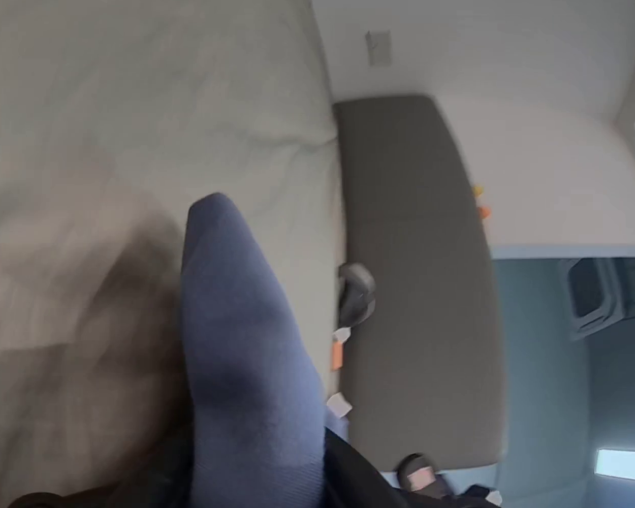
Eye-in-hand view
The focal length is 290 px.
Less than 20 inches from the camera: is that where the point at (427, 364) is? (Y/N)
N
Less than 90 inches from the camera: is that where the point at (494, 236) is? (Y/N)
Y
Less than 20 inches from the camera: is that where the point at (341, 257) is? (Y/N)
N
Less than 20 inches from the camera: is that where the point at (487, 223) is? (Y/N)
N
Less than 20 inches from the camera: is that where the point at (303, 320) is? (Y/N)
Y
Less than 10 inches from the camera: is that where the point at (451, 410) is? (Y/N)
N
